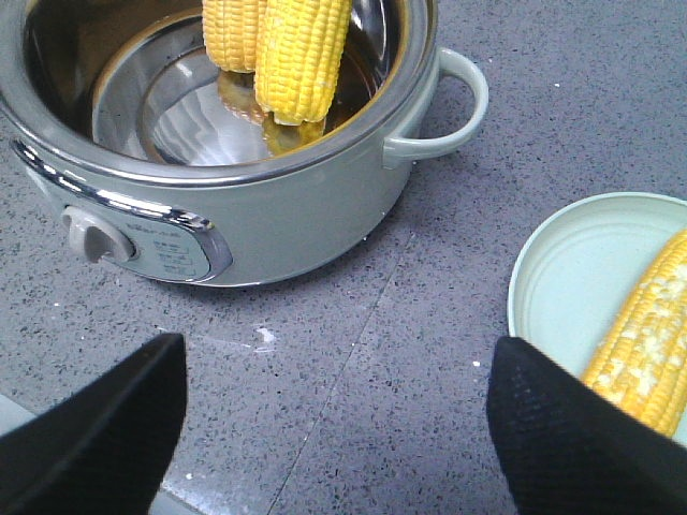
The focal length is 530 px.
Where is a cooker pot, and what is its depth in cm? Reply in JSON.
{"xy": [301, 215], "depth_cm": 27.0}
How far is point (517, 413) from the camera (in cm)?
10.5
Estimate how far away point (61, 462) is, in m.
0.068
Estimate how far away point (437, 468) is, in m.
0.310
